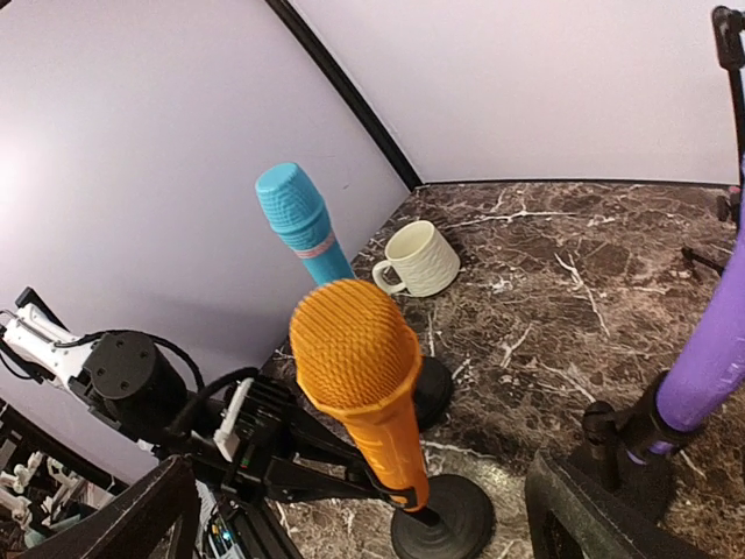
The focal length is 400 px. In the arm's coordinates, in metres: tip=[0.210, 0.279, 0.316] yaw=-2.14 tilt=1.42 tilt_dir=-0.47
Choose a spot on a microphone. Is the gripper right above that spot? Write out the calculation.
Microphone: pixel (367, 377)
Going straight down, the gripper lands: below the image
Error right in the image ≈ -0.004 m
Error up in the image ≈ 0.044 m
Image right, in the arm's axes = (cos(yaw), sin(yaw)) = (cos(-2.14), sin(-2.14)) = (-0.539, -0.842)
Image up, in the arm's axes = (-sin(yaw), cos(yaw)) = (0.842, -0.539)
Move = error right * image right + error up * image up = -0.004 * (-0.539, -0.842) + 0.044 * (0.842, -0.539) = (0.039, -0.020) m
New position = tip + move = (0.210, 0.279) + (0.039, -0.020) = (0.249, 0.259) m
Length of the move = sqrt(0.039^2 + (-0.020)^2) = 0.044 m
Lined up (within 0.02 m)? 0.044 >= 0.02, so no
